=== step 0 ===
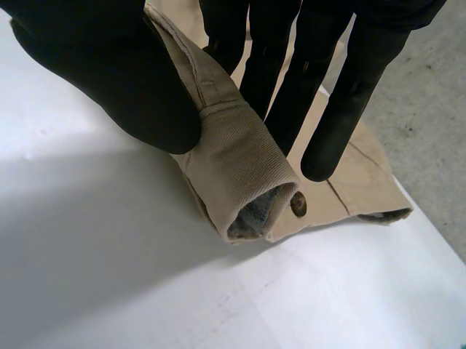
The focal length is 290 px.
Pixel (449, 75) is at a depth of 517 mm.
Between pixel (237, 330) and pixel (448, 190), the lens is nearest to pixel (237, 330).
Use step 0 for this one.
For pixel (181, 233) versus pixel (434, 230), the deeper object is pixel (434, 230).
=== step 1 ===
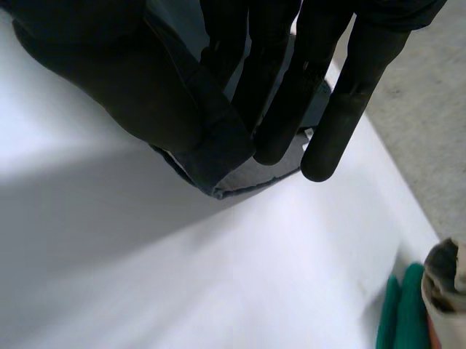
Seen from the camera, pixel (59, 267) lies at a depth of 150 mm.
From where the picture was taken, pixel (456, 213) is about 575 mm away.
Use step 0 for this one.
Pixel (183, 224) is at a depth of 161 mm.
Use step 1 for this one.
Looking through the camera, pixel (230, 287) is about 213 mm away.
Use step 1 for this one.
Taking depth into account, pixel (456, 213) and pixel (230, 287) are 584 mm apart.
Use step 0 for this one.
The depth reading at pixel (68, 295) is 108 mm.
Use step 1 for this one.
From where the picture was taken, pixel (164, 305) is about 176 mm away.
